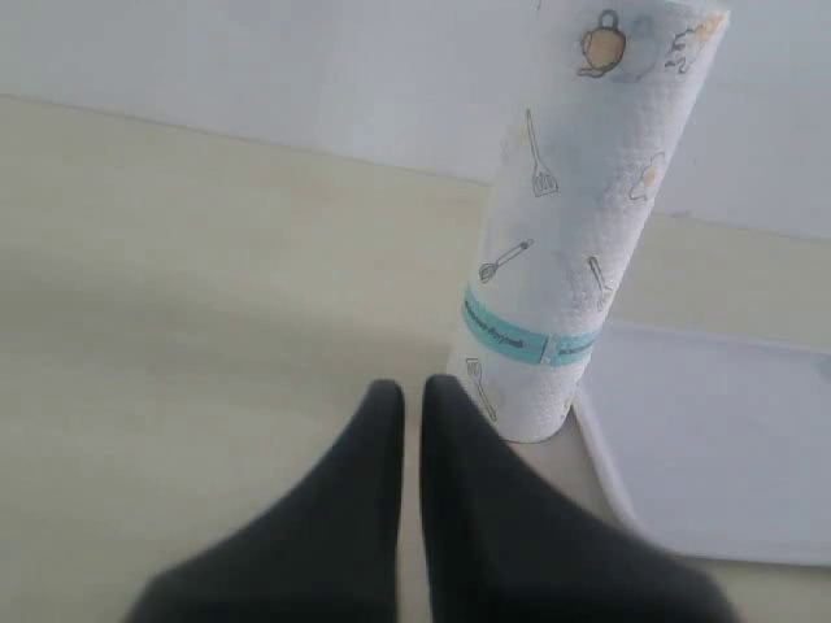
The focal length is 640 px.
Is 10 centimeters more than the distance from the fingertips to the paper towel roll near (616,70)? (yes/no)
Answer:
No
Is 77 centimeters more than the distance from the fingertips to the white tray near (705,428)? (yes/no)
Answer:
Yes
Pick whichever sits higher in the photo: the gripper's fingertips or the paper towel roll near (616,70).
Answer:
The paper towel roll near (616,70)
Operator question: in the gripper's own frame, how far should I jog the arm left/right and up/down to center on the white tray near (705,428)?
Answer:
18.6 centimeters right and 16.1 centimeters down
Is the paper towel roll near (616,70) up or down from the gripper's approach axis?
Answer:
Up
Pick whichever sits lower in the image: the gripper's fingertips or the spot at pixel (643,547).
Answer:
The spot at pixel (643,547)
